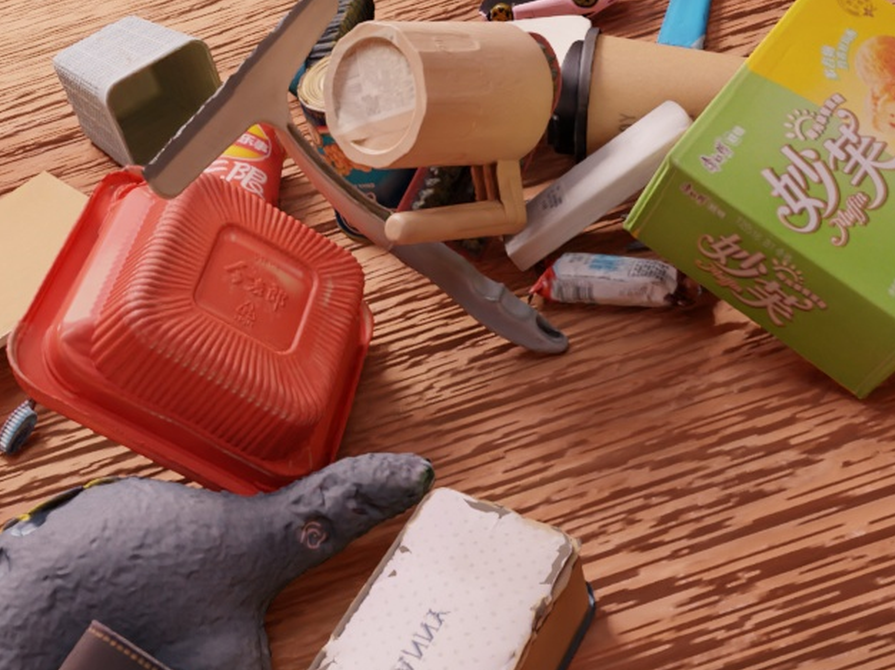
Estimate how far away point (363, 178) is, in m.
0.822
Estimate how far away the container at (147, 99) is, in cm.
100.4
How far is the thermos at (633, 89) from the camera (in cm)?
85.0
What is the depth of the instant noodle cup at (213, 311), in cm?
70.0
